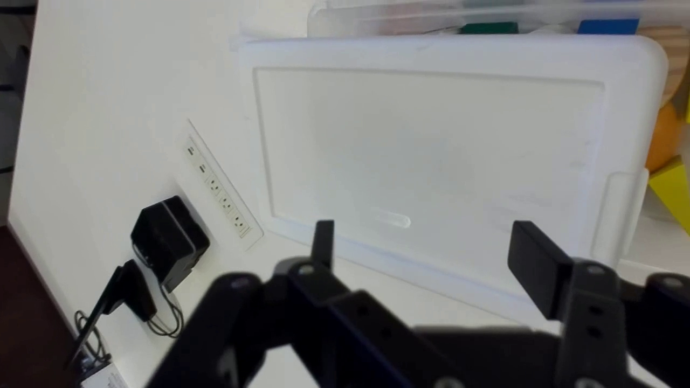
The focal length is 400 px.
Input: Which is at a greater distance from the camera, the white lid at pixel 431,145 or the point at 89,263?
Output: The point at 89,263
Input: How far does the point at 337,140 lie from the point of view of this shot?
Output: 35.3 centimeters
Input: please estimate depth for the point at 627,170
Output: 22.5 centimeters
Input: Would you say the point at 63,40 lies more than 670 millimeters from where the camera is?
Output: Yes
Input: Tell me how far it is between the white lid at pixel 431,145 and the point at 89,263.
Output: 128.3 centimeters
